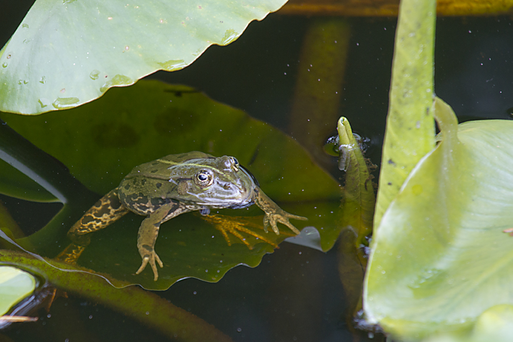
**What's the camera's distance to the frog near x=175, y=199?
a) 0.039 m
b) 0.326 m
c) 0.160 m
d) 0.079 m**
c) 0.160 m

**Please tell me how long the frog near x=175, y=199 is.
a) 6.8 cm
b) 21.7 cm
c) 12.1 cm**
a) 6.8 cm

